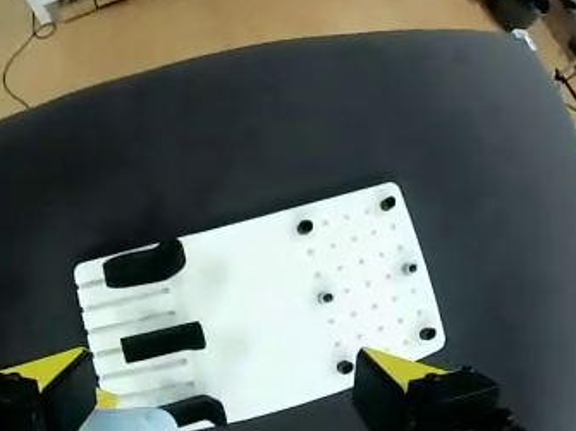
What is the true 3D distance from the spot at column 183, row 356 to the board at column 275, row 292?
3.6 inches
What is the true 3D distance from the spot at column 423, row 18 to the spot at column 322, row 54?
55.7 inches
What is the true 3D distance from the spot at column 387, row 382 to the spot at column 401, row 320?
8.9 inches
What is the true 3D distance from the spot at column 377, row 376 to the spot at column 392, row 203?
9.2 inches
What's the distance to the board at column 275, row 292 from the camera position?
11.3 inches
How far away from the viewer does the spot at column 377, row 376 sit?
3.6 inches
